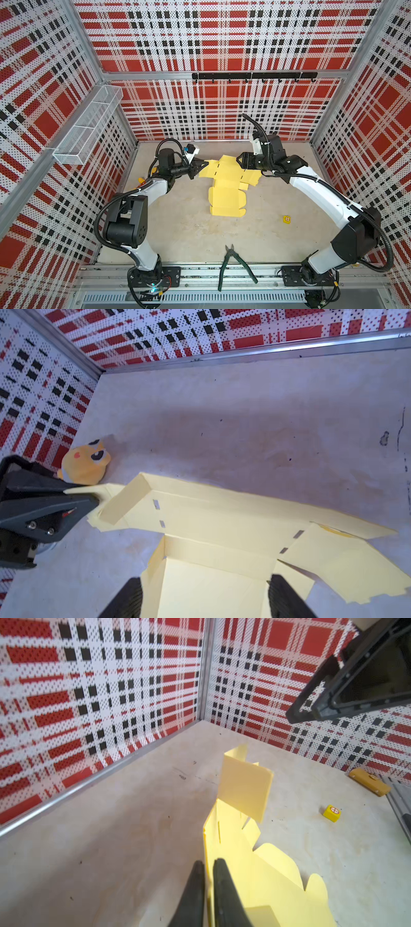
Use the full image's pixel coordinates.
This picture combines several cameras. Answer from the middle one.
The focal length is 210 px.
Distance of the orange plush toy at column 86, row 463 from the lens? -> 46.0cm
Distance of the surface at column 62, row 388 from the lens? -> 65.3cm
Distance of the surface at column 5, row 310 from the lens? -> 52.4cm
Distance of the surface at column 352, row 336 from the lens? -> 39.5cm
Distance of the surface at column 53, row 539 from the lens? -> 21.8cm
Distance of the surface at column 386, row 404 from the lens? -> 32.0cm
